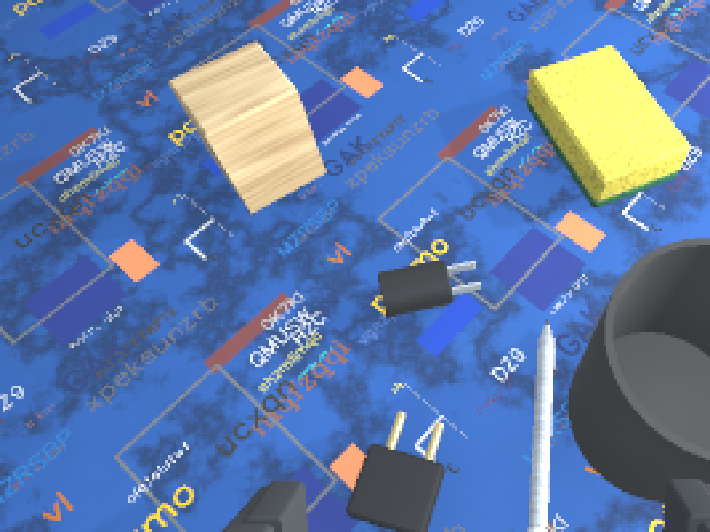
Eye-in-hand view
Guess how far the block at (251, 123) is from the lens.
313 mm.
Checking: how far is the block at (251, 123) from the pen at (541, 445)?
210 mm.
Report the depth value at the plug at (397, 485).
256 mm.
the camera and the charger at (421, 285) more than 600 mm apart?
No.
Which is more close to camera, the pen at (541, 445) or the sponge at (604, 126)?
The pen.
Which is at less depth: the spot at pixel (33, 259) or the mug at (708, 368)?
The mug at (708, 368).
